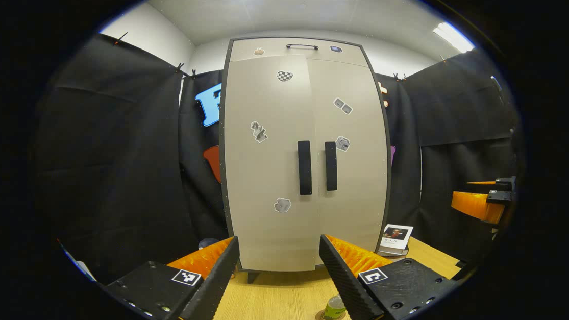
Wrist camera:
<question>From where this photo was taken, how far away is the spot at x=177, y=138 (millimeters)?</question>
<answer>928 millimeters</answer>
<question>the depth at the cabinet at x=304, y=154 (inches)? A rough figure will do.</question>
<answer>16 inches</answer>
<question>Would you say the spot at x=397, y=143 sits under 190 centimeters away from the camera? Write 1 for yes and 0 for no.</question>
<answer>1</answer>
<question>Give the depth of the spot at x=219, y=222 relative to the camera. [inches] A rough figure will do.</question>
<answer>41 inches</answer>
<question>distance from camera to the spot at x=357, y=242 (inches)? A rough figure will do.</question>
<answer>18 inches</answer>
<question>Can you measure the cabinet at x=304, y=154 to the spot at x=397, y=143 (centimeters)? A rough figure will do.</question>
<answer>94 centimeters</answer>
